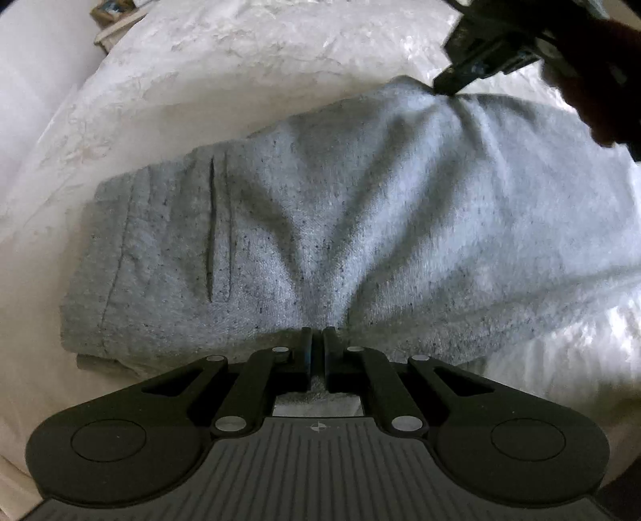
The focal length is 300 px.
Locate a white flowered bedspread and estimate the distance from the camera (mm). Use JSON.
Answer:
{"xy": [240, 61], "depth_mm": 278}

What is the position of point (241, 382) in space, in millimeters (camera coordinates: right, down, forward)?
(-22, 32, 81)

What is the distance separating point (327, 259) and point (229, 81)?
236mm

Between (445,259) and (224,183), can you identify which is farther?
(224,183)

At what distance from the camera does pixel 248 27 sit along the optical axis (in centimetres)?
32.5

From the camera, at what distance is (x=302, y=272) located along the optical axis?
16.3cm

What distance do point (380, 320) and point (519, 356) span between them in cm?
8.7

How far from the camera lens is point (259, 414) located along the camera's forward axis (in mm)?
66

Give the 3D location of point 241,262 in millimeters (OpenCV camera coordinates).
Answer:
(-44, -5, 168)

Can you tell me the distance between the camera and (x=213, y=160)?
0.200 m

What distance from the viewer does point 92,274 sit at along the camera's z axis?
0.168 meters

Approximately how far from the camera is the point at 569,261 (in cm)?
15.5

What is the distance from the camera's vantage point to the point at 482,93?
211 millimetres

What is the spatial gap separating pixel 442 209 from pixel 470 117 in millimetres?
103

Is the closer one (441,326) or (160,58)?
(441,326)

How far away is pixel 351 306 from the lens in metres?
0.158

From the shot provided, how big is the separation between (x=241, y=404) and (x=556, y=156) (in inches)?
11.35

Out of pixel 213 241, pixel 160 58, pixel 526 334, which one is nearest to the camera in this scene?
pixel 526 334
